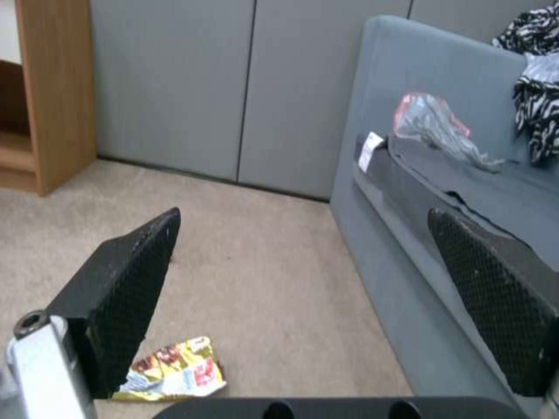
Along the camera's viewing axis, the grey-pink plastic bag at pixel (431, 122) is 84.9 cm out.
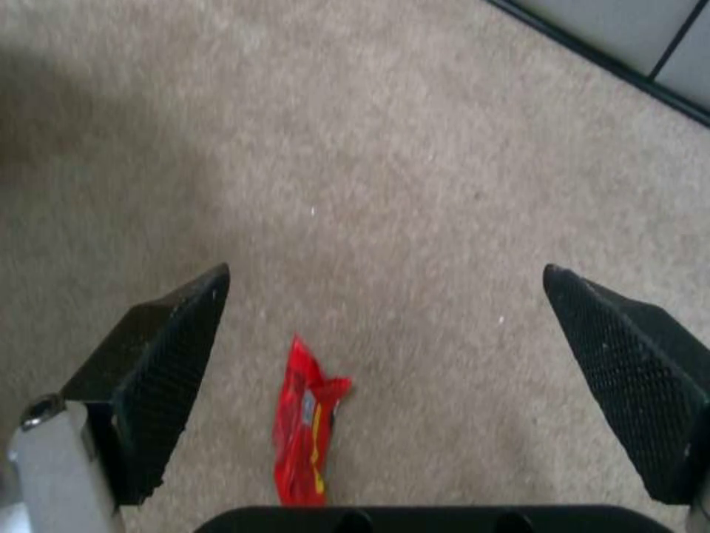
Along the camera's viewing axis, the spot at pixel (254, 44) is 35.2 cm out.
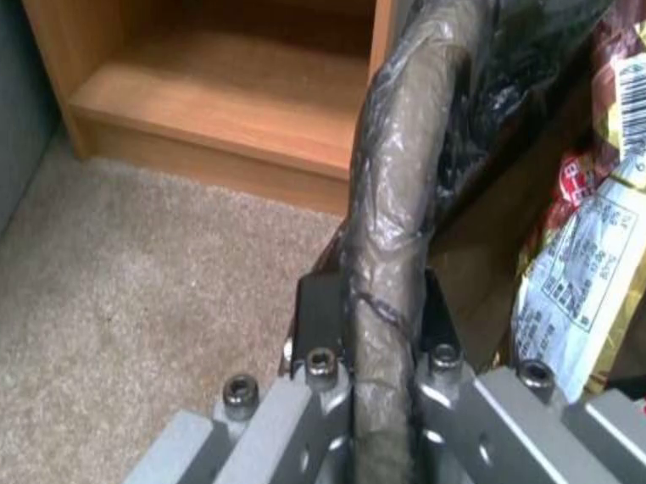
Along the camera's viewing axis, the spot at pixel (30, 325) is 43.1 cm out.
